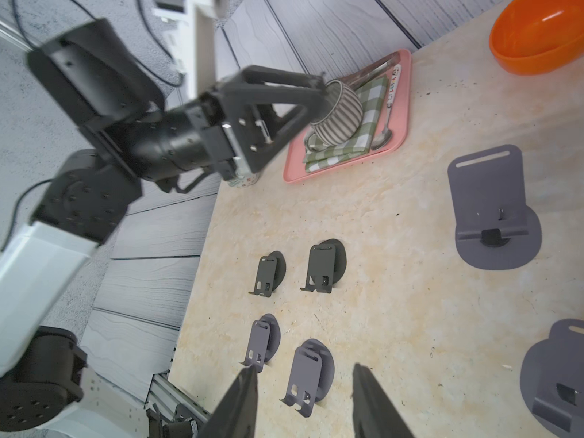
In camera coordinates, the striped cup @ <339, 113> has a depth of 44.5 cm.
The range from the camera to the checked cloth @ <339, 157> is 49.9 cm.
Measured from the camera, the spot at <22, 127> is 63.6 cm away.
Between the spot at <157, 280> and the spot at <369, 255>, the greater distance from the camera belongs to the spot at <157, 280>.
In camera coordinates, the spot at <321, 263> has a depth of 43.1 cm.
